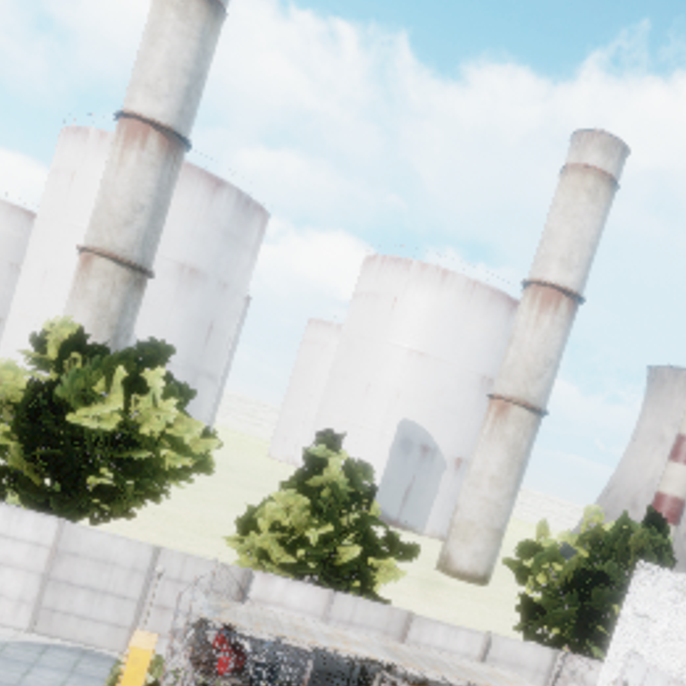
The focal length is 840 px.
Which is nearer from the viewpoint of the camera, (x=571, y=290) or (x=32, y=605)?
(x=32, y=605)

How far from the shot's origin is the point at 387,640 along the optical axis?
26484 mm

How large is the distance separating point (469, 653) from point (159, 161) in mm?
55491

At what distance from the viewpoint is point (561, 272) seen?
76.8 metres

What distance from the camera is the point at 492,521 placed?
243ft

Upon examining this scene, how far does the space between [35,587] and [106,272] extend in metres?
48.4

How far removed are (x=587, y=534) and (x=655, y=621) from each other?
343 inches

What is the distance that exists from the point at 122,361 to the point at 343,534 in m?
9.44

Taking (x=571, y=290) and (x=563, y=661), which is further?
(x=571, y=290)

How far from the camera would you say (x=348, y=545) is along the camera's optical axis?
98.5ft

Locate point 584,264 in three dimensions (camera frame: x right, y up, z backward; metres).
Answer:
(22.11, 6.78, -77.43)

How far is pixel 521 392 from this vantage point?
75516mm

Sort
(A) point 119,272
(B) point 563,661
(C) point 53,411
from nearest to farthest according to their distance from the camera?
(B) point 563,661 < (C) point 53,411 < (A) point 119,272

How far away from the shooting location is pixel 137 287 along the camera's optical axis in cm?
7470

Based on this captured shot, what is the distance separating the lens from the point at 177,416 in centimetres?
3202

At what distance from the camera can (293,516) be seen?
29354mm

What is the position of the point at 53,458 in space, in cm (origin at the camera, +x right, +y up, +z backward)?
(-951, -418, -3005)

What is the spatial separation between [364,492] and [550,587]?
29.4ft

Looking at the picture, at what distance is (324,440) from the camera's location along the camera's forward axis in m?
31.3

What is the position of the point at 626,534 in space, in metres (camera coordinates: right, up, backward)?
(11.66, -7.81, -32.65)

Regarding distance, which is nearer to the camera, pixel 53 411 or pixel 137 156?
pixel 53 411

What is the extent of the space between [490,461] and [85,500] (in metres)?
50.4

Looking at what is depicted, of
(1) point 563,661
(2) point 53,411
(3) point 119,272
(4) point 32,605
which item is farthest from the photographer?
(3) point 119,272
